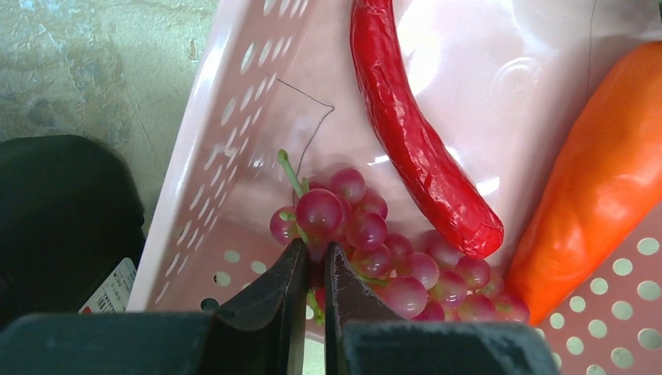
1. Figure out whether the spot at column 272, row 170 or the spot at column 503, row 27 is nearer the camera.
The spot at column 503, row 27.
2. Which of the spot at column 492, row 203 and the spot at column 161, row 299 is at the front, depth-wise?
The spot at column 161, row 299.
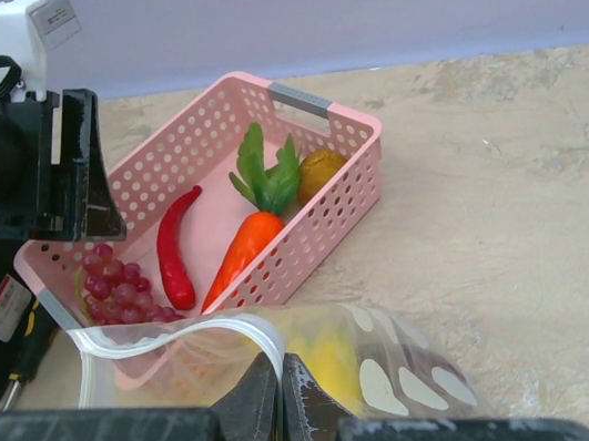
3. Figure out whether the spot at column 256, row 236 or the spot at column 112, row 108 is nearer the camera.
The spot at column 256, row 236.
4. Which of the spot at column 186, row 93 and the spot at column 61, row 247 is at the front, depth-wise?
The spot at column 61, row 247.
